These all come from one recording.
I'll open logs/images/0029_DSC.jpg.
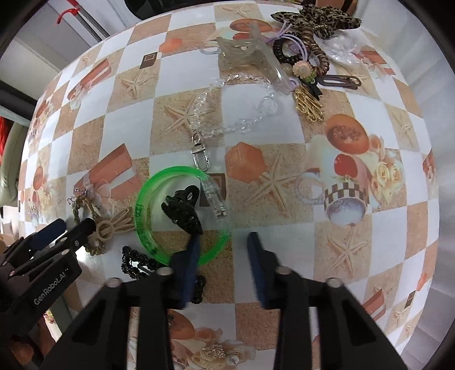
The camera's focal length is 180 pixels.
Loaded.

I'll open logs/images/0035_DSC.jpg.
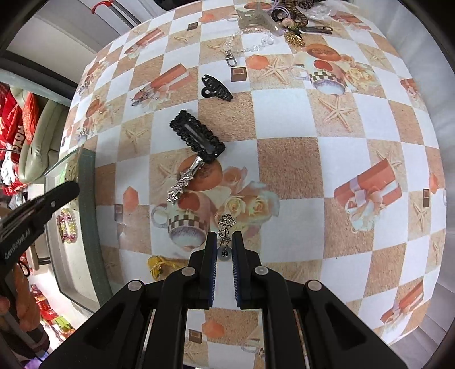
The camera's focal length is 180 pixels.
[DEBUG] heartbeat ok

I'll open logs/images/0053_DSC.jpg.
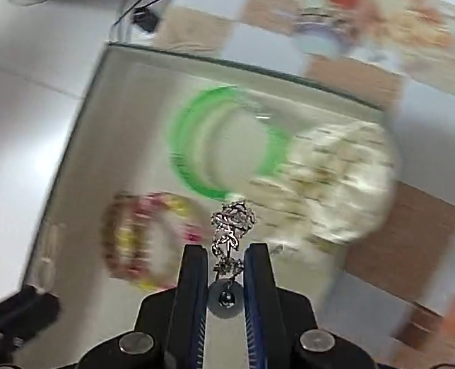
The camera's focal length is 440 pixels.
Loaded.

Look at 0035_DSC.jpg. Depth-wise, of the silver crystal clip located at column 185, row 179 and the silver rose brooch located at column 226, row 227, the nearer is the silver rose brooch.
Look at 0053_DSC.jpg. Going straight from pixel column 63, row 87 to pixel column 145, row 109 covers 36.9 in.
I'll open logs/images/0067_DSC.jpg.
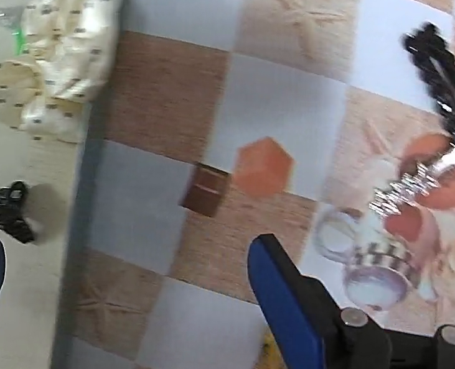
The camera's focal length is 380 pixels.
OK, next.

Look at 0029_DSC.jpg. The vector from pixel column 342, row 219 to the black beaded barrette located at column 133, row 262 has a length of 7.1 in.
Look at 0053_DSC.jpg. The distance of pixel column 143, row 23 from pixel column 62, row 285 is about 31.6 in.
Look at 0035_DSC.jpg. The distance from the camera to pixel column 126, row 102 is 9.0 in.
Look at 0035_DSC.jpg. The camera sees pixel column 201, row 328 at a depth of 7.1 in.
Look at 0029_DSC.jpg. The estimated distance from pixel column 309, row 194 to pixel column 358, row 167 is 2.3 in.
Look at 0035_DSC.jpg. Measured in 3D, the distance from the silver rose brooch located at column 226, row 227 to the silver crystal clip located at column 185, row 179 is 3.0 in.
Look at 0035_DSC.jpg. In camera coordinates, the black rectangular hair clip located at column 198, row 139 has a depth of 7.2 in.
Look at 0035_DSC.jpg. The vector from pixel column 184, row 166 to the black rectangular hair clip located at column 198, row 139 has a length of 1.4 in.
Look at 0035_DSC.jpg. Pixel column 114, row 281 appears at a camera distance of 8.6 in.
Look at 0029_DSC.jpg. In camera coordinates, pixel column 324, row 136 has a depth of 5.0 in.
